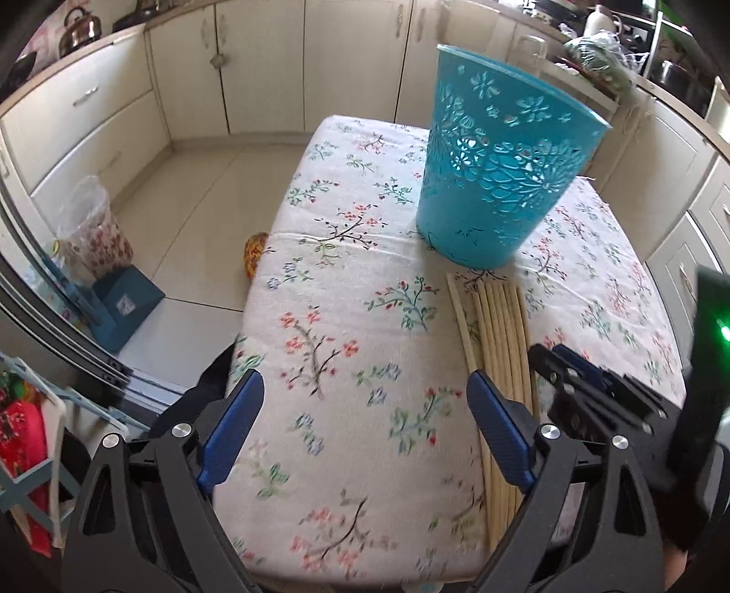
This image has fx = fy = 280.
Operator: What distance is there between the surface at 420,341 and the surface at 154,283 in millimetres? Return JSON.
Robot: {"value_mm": 857}
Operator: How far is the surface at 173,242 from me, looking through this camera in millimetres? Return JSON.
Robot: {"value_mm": 792}
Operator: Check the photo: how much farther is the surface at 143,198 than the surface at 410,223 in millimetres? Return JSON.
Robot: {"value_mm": 663}
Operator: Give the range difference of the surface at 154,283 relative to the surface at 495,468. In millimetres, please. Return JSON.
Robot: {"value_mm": 561}
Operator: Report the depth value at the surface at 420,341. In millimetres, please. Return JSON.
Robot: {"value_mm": 192}
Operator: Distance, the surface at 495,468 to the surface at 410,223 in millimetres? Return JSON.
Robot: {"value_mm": 218}
